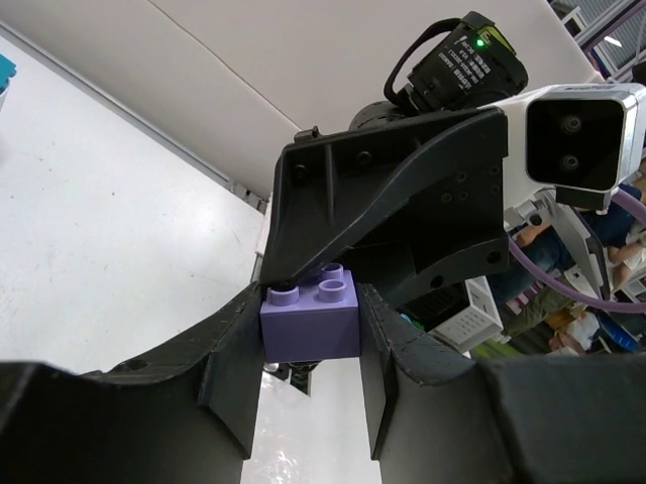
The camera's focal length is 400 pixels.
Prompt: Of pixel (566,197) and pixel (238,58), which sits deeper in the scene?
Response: pixel (238,58)

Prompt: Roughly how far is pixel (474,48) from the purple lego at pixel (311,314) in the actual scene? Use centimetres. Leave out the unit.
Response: 19.4

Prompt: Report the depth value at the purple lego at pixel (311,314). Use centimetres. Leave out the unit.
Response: 12.5

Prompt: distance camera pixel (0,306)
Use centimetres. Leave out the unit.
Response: 35.6

